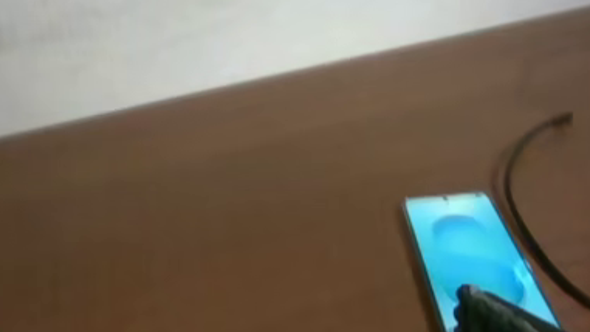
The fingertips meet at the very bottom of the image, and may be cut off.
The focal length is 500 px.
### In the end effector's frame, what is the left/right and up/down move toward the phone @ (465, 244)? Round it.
0.18 metres to the right, then 0.16 metres down

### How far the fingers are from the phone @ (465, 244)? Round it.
0.33 metres

